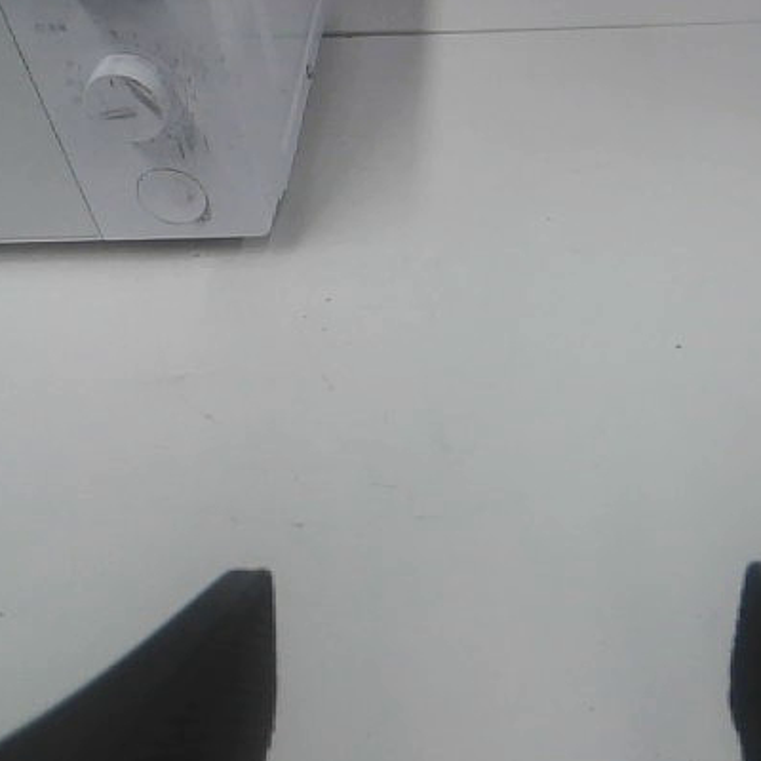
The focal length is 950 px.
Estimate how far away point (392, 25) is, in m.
0.702
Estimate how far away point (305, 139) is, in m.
0.612
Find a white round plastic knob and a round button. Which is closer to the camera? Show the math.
White round plastic knob: pixel (130, 101), depth ≈ 44.1 cm
Round button: pixel (172, 195), depth ≈ 50.1 cm
Depths: 44.1 < 50.1
Closer to the camera: white round plastic knob
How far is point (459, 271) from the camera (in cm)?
52.6
